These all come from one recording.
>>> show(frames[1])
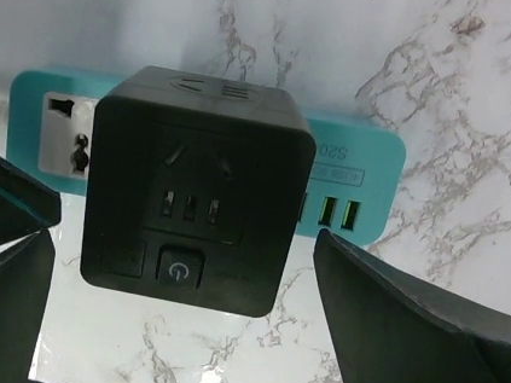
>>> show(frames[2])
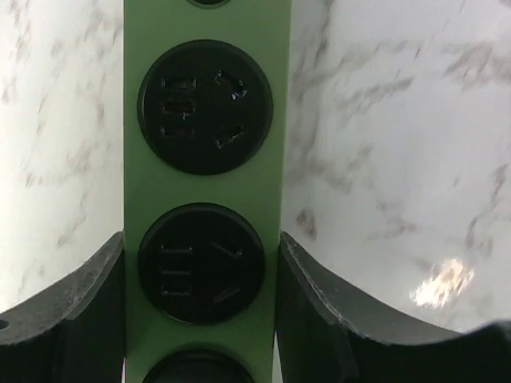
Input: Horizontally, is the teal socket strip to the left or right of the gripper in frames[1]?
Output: Right
